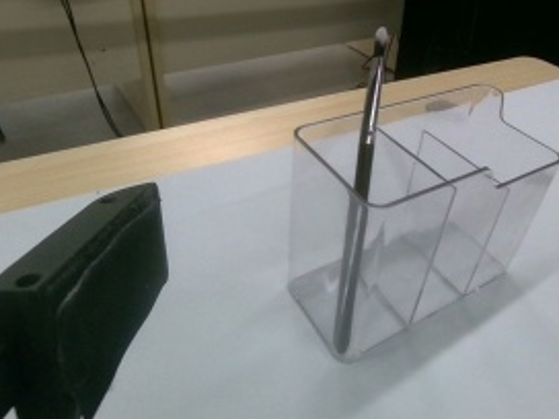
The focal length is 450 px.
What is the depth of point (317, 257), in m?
0.204
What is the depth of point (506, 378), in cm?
21.7
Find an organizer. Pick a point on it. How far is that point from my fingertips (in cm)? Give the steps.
Where the fingertips would meet: at (357, 202), depth ≈ 11.4 cm
Organizer: at (461, 177), depth ≈ 17.5 cm
Forward = object depth - fingertip depth = 17.5 - 11.4 = 6.1 cm
Right of the fingertips ≈ 4.6 cm
Down from the fingertips ≈ -0.6 cm
Straight-line distance = √(forward² + right² + down²) = √(6.1² + 4.6² + (-0.6)²) = 7.7 cm
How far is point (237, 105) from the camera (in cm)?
172.0
